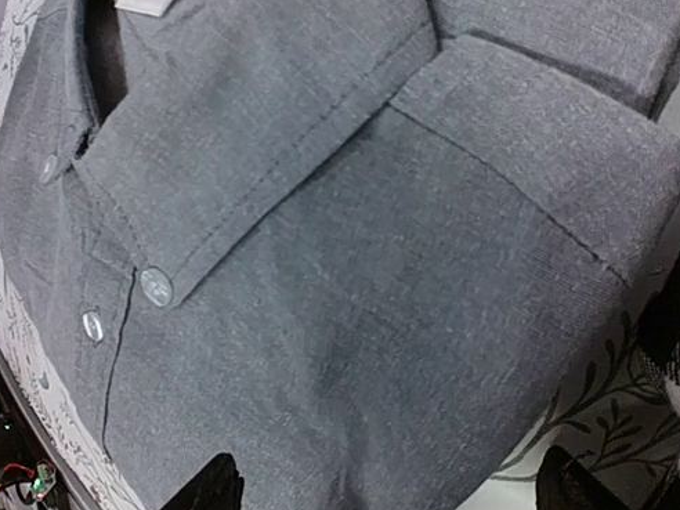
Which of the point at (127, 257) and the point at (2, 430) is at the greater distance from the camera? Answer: The point at (2, 430)
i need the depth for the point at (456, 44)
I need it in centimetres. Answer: 8.1 centimeters
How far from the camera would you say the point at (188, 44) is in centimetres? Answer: 9.7 centimeters
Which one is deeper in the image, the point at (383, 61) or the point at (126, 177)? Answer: The point at (126, 177)
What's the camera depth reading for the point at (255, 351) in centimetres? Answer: 11.9 centimeters
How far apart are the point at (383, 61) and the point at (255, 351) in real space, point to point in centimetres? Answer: 7.6 centimeters
